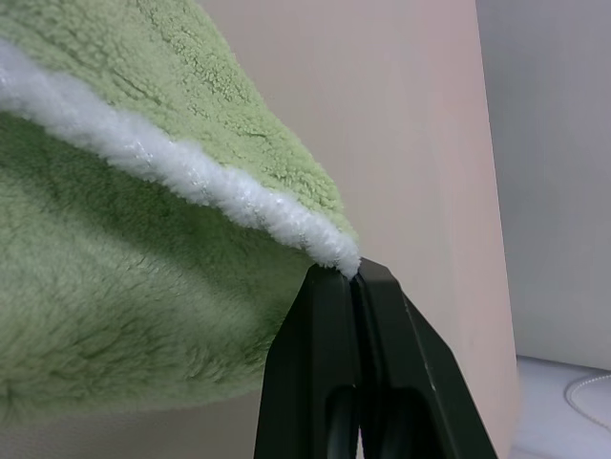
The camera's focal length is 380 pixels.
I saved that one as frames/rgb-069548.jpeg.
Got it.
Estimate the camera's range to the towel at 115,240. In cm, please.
7.5
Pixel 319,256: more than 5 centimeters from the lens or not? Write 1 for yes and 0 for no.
1
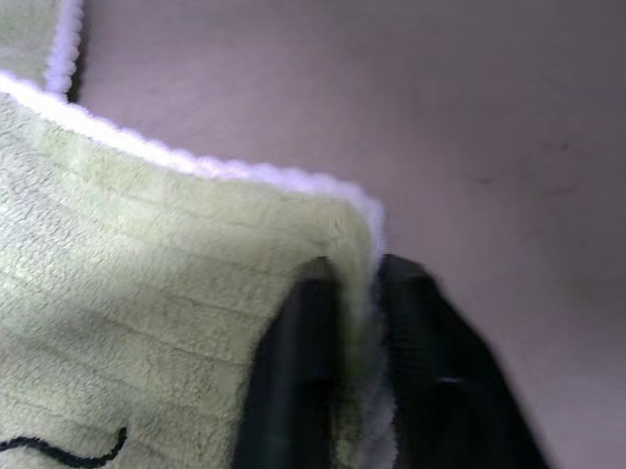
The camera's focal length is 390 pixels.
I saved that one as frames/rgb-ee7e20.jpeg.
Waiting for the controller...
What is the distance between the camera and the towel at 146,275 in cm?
9.9
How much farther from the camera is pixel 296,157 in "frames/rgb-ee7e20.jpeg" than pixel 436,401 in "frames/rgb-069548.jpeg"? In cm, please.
6.1
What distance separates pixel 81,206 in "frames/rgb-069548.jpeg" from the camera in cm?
7.2
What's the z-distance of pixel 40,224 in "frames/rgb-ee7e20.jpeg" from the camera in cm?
10.3
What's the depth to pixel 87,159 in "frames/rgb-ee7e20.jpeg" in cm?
10.9
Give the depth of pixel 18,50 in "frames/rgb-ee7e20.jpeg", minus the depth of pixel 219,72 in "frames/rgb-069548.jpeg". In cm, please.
3.9
